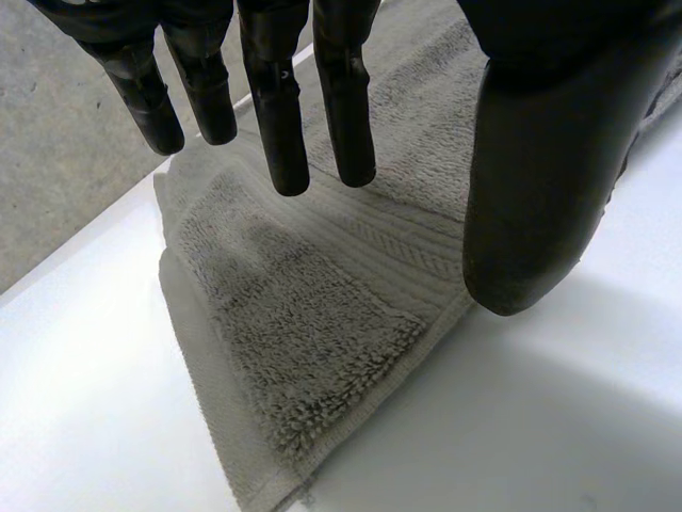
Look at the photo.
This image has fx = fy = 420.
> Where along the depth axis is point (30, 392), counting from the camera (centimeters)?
Depth: 23.4cm.
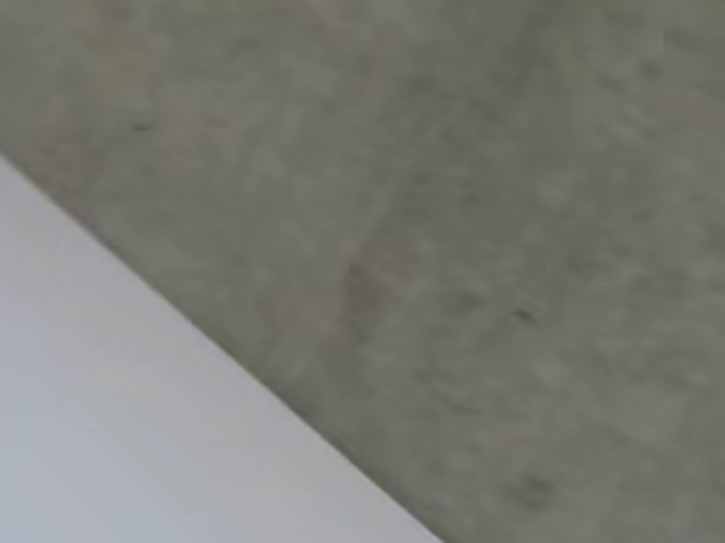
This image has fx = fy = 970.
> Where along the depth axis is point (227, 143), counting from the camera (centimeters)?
Depth: 77.0cm.
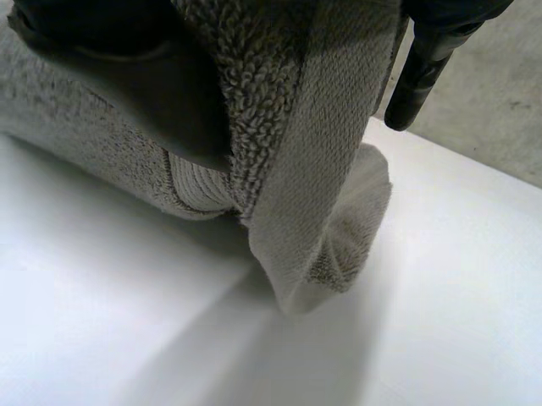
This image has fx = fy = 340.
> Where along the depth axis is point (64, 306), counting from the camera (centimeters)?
Depth: 17.8cm.
